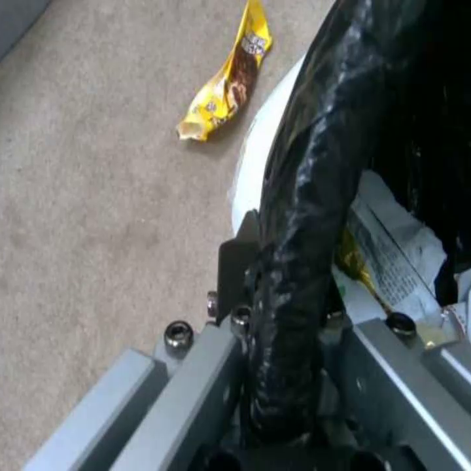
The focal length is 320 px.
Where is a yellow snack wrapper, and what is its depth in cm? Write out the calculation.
Position in the image: (229, 82)
Endpoints: (219, 69), (254, 88)
Size in the image = √((254 − 219)² + (88 − 69)²) = 40 px
True size ≈ 5.5 cm
Distance from the camera = focal length × true size ÷ size in the image = 320 × 5.5 ÷ 40 = 44.0 cm
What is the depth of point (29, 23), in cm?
54.6
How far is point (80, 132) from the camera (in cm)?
48.6
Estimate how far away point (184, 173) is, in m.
0.449
